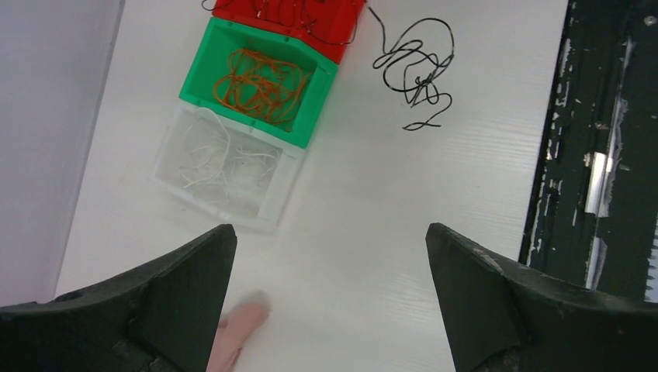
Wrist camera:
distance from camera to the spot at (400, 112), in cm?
44.5 cm
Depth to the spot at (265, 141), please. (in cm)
41.8 cm
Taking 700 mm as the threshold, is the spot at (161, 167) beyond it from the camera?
no
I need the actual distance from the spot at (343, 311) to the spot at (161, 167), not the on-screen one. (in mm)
314 mm
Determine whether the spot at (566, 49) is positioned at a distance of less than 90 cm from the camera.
yes
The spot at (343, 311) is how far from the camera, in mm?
442 mm
